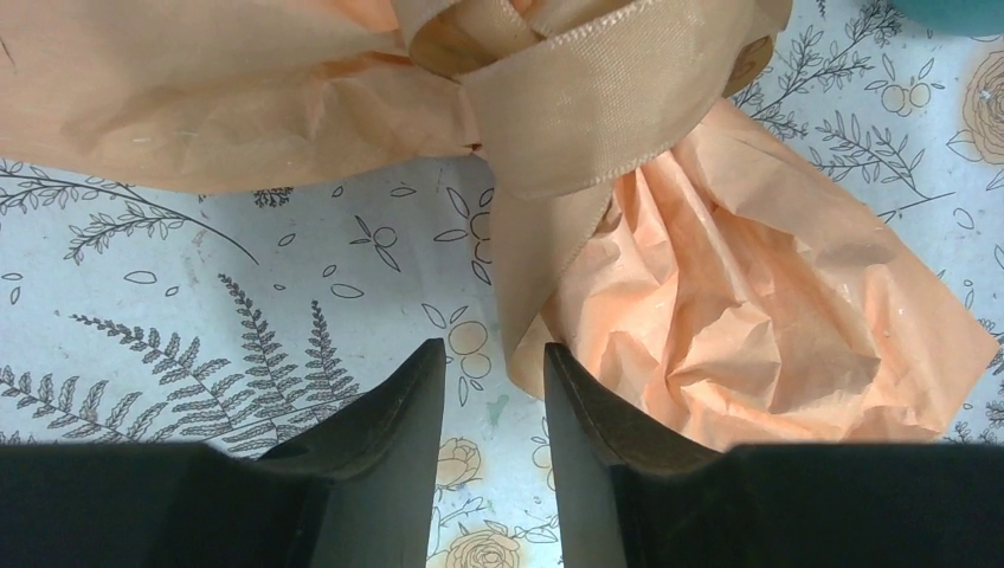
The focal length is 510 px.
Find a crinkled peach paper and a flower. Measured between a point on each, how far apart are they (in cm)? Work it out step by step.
Crinkled peach paper: at (744, 304), depth ≈ 12.9 cm
Flower: at (458, 468), depth ≈ 17.3 cm
Gap across the image ≈ 9.5 cm
Depth gap = 17.3 - 12.9 = 4.4 cm
Distance = √(gap across the image² + depth gap²) = √(9.5² + 4.4²) = 10.5 cm
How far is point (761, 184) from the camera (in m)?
0.13
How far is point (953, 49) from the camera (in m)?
0.18
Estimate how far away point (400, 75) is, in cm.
12.4
